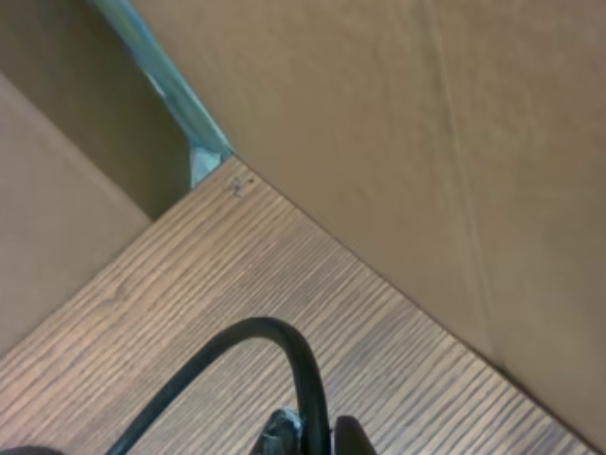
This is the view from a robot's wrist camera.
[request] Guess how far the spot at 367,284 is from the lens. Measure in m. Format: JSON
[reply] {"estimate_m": 0.286}
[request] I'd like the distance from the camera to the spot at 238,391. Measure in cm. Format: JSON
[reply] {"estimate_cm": 27.8}
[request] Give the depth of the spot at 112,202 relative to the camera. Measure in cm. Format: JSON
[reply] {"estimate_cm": 34.4}
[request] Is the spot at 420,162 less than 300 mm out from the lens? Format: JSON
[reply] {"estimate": true}
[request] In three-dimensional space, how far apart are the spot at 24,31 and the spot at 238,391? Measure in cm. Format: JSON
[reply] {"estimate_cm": 22.0}
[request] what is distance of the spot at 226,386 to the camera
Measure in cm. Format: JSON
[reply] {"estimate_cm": 28.2}
